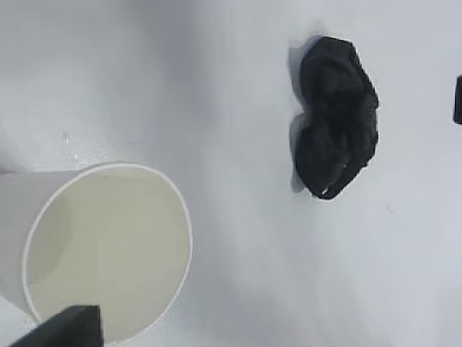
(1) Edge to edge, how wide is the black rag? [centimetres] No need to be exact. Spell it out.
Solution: Five centimetres.
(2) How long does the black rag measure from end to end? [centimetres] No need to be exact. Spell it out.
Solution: Twelve centimetres.
